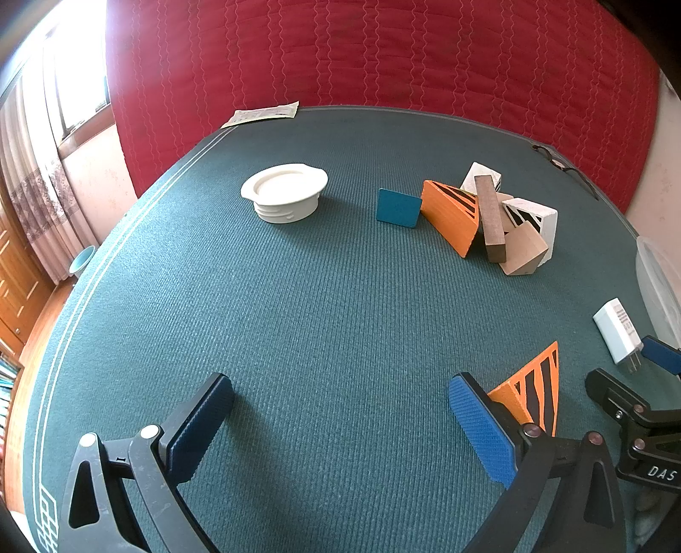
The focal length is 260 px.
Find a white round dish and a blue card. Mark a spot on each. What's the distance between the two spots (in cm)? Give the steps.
White round dish: at (285, 192), depth ≈ 17.2 cm
Blue card: at (398, 209), depth ≈ 16.7 cm
Difference in the image plane ≈ 7.9 cm
Depth difference = 17.2 - 16.7 = 0.5 cm
Total distance = √(difference in the image plane² + depth difference²) = √(7.9² + 0.5²) = 7.9 cm
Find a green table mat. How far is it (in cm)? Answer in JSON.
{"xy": [319, 319], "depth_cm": 13.2}
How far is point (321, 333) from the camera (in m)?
0.127
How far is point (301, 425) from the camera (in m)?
0.100
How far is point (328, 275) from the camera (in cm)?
15.1
